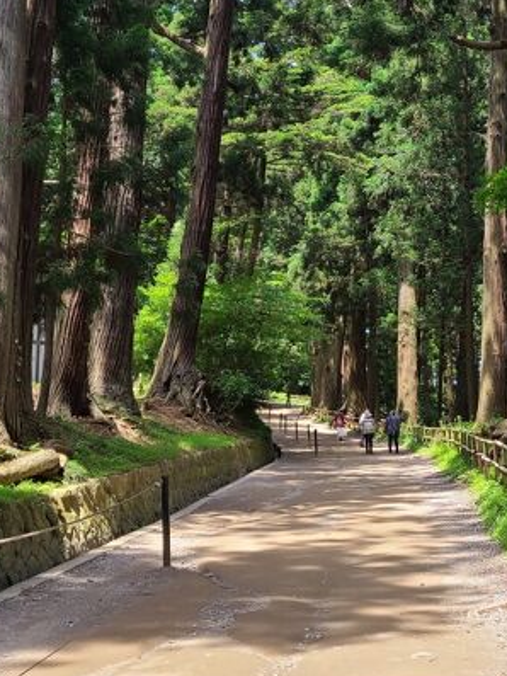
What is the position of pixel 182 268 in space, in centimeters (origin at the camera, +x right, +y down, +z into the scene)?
(-158, -157, 2404)

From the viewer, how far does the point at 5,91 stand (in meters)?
12.5

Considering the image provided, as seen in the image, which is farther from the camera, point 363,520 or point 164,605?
point 363,520

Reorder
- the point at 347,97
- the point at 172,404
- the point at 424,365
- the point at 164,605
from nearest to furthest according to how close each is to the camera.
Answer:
the point at 164,605 < the point at 172,404 < the point at 347,97 < the point at 424,365

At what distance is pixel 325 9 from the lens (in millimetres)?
28493

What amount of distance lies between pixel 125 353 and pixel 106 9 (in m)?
6.80

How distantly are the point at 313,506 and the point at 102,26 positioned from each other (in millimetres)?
8401

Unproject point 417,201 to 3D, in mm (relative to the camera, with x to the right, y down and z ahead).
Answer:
(5044, -4175, 32286)

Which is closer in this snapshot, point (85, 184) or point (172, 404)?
point (85, 184)

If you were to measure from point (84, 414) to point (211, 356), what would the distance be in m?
10.4

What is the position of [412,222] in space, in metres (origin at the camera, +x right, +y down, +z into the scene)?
(5.02, -3.65, 33.19)

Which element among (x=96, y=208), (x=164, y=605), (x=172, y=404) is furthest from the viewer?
(x=172, y=404)

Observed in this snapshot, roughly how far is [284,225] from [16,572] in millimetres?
36203

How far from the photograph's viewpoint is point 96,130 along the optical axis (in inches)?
675

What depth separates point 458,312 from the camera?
40.5m

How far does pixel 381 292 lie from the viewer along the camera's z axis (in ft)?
143

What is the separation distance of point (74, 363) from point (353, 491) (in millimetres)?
5621

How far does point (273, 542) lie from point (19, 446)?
322cm

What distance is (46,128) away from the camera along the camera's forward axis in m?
13.0

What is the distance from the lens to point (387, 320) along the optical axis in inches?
2092

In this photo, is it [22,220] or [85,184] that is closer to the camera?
[22,220]

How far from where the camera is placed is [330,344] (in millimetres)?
56572

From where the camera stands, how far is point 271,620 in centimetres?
836
